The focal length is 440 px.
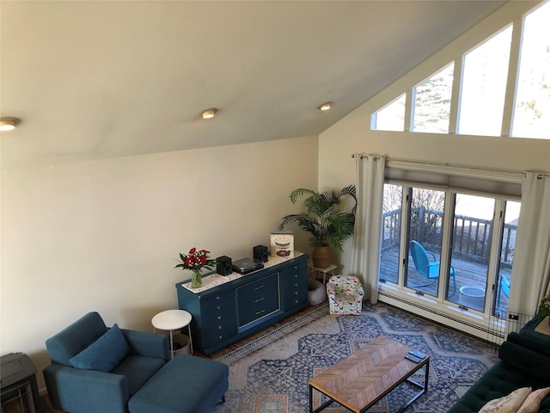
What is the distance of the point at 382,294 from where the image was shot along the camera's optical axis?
607 centimetres

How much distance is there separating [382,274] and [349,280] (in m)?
0.61

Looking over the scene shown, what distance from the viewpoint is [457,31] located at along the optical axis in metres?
4.54

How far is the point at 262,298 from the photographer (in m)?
5.41

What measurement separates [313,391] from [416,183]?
2.74 m

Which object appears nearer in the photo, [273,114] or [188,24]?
[188,24]

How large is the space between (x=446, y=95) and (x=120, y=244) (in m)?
3.97

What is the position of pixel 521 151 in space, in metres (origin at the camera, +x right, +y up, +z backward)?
(2.49, 0.56, -4.44)

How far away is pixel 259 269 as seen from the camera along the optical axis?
17.6ft

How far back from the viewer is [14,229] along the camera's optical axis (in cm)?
383

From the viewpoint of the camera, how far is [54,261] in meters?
4.15

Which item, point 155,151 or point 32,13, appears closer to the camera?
point 32,13

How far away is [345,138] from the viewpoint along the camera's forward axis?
20.0ft

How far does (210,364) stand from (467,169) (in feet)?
11.1

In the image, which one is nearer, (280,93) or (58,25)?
(58,25)

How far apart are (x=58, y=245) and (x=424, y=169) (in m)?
4.07

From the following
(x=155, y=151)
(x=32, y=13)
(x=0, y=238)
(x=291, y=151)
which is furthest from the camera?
(x=291, y=151)

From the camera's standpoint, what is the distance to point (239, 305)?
516 cm

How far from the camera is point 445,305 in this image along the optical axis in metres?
5.47

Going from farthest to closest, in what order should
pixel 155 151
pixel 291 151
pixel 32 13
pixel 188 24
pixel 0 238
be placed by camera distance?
pixel 291 151
pixel 155 151
pixel 0 238
pixel 188 24
pixel 32 13

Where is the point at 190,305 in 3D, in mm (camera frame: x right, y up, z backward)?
(-942, -1095, -4883)

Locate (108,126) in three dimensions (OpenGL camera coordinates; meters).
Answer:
(-1.37, 0.66, -3.62)

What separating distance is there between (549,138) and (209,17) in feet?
11.4
